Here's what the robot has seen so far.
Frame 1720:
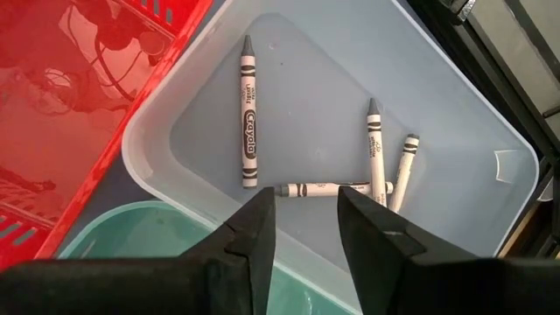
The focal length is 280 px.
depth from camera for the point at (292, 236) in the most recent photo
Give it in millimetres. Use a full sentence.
The point at (292, 236) in the most recent photo sits 186 mm from the camera.
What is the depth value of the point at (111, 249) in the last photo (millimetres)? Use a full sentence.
From where the picture was taken, the point at (111, 249) in the last photo is about 155 mm away.
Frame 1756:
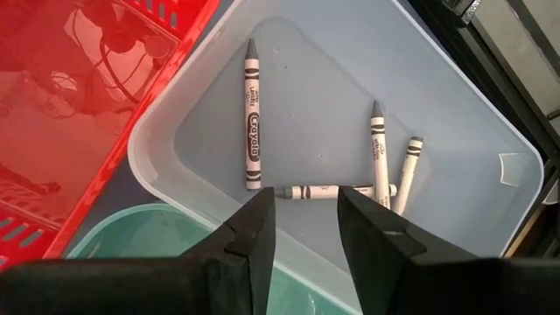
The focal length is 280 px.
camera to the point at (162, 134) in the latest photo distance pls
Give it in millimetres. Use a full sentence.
The camera depth at the point at (162, 134) in the latest photo is 148 mm.
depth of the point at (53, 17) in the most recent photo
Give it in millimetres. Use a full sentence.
The camera is separated from the point at (53, 17) in the most recent photo by 143 mm.
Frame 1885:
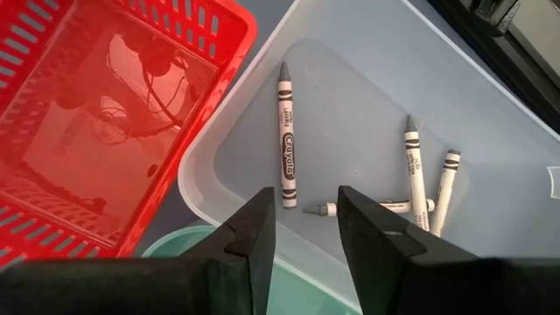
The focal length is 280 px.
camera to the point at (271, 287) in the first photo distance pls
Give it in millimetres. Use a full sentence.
The camera depth at the point at (271, 287) in the first photo is 184 mm.
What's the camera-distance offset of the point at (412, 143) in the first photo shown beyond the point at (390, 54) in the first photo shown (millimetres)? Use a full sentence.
The additional distance from the camera to the point at (412, 143) in the first photo shown, beyond the point at (390, 54) in the first photo shown, is 46 mm.
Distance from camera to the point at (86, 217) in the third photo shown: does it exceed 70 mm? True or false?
true
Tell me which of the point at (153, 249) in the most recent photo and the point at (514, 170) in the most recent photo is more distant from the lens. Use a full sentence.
Given the point at (153, 249) in the most recent photo and the point at (514, 170) in the most recent photo, the farther one from the lens is the point at (514, 170) in the most recent photo.
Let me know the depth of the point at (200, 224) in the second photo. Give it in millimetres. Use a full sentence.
The point at (200, 224) in the second photo sits 169 mm from the camera.
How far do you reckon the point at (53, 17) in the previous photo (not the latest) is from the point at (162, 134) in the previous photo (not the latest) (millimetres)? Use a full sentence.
The 3D distance between the point at (53, 17) in the previous photo (not the latest) and the point at (162, 134) in the previous photo (not the latest) comes to 80 mm.
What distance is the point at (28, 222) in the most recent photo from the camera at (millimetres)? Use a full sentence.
From where the picture was taken, the point at (28, 222) in the most recent photo is about 147 mm away.
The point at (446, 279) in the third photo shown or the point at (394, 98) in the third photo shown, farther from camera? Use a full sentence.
In terms of distance to the camera, between the point at (446, 279) in the third photo shown and the point at (394, 98) in the third photo shown the larger belongs to the point at (394, 98) in the third photo shown.
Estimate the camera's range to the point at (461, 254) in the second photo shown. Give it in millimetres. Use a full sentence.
The photo places the point at (461, 254) in the second photo shown at a depth of 60 mm.
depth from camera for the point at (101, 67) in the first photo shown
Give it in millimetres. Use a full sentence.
The point at (101, 67) in the first photo shown lies at roughly 149 mm from the camera.
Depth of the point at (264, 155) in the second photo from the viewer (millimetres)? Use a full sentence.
Measured from the camera, the point at (264, 155) in the second photo is 177 mm away.
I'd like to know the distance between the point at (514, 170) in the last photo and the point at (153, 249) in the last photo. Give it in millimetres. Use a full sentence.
The point at (514, 170) in the last photo and the point at (153, 249) in the last photo are 208 mm apart.
